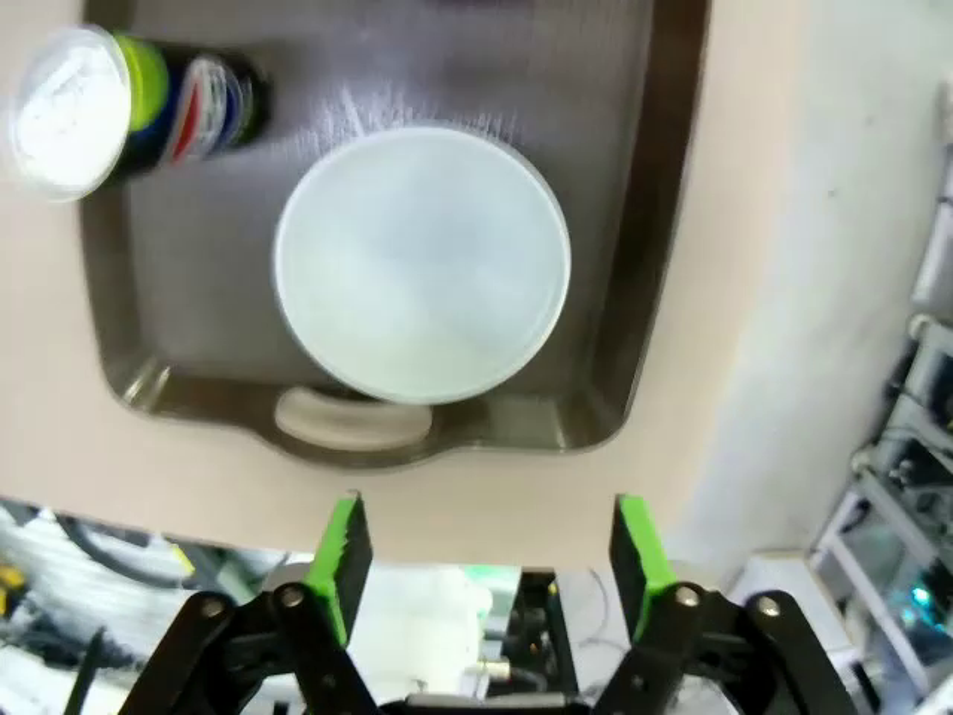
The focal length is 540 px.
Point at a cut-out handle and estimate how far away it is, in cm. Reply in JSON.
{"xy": [353, 422], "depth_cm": 28.9}
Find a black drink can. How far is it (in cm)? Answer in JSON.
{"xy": [127, 93], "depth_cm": 10.5}
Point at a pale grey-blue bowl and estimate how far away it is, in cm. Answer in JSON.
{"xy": [420, 264], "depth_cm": 25.0}
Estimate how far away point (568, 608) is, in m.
1.75
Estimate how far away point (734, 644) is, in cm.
8.9
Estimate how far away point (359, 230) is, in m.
0.24
